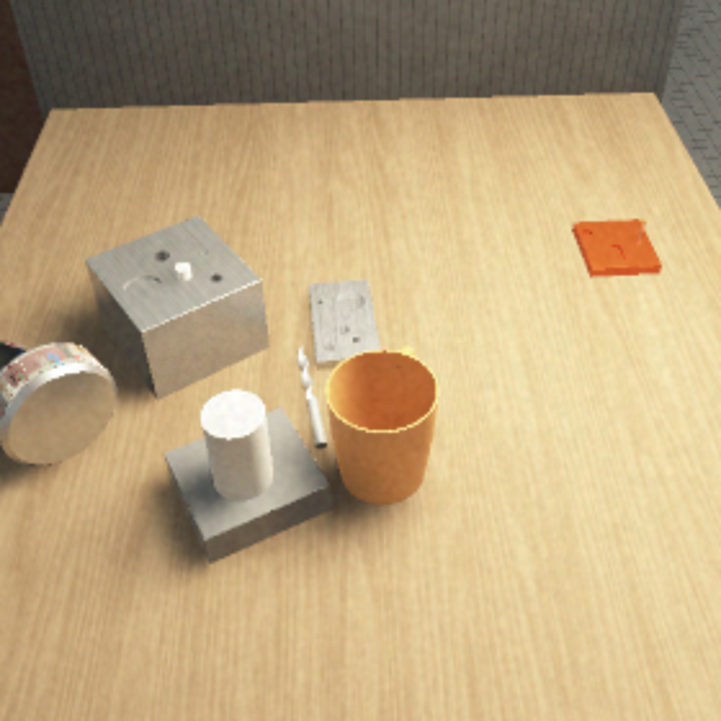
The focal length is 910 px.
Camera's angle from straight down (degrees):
45
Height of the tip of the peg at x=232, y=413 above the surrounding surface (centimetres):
6
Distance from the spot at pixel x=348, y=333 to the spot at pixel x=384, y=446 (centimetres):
18
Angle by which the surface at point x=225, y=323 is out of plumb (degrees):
0
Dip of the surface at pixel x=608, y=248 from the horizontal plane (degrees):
2
